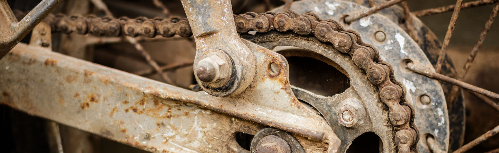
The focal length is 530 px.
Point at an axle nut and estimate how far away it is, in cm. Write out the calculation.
Location: (214, 68)
Edges: (213, 87), (216, 49)
Apparent span = √((216 − 213)² + (87 − 49)²) = 38 px
Actual span ≈ 1.8 cm
Distance from the camera = focal length × actual span / apparent span = 530 × 1.8 / 38 = 25.1 cm
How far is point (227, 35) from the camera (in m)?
0.26
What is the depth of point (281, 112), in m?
0.27
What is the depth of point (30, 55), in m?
0.32
